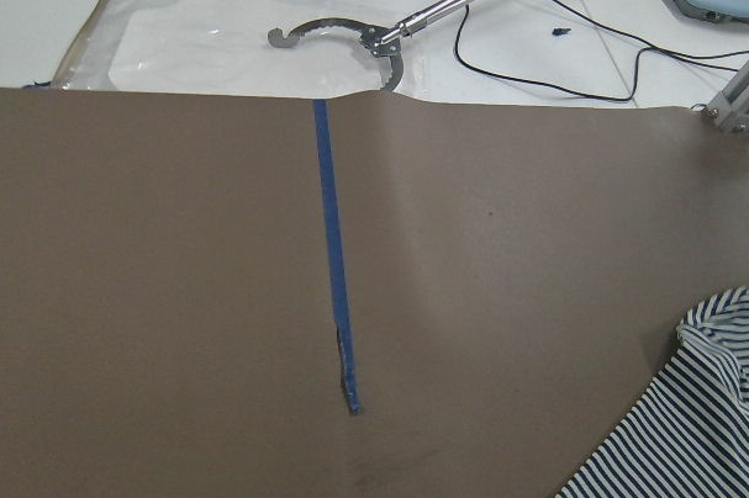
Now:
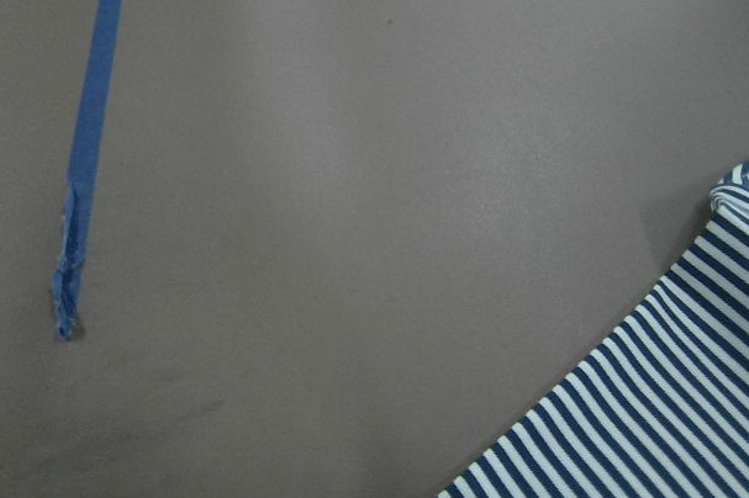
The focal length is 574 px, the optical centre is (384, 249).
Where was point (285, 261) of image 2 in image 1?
[458, 369]
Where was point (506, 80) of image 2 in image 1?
[560, 255]
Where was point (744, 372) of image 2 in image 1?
[696, 431]
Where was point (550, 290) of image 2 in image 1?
[596, 385]
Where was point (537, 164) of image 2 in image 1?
[582, 309]
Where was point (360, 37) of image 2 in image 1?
[475, 226]
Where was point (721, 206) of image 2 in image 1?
[683, 341]
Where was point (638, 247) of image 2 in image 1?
[639, 360]
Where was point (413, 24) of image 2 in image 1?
[504, 216]
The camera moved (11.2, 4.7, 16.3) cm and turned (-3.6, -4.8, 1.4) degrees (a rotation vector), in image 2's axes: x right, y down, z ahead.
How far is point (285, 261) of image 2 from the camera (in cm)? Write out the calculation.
In image 1: (458, 369)
Lens distortion: small
Corrected for the turn = (458, 369) rotated by (3.6, 4.8, -1.4) degrees = (509, 331)
Parallax in x = 509 - 285 = 224 px
Pixels from centre = 509 - 384 = 125 px
Depth = (focal length * move right - pixels from centre * move ahead) / parallax = (574 * 11.2 - 125 * 16.3) / 224 = (6428.8 - 2037.5) / 224 = 4391.3 / 224 = 19.6 cm
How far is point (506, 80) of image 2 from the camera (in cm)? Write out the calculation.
In image 1: (560, 255)
Lens distortion: small
Corrected for the turn = (560, 255) rotated by (3.6, 4.8, -1.4) degrees = (614, 213)
Parallax in y = 213 - 80 = 133 px
Pixels from centre = 213 - 249 = -36 px
Depth = (focal length * move down - pixels from centre * move ahead) / parallax = (574 * 4.7 - (-36) * 16.3) / 133 = (2697.8 - (-586.8)) / 133 = 3284.6 / 133 = 24.7 cm
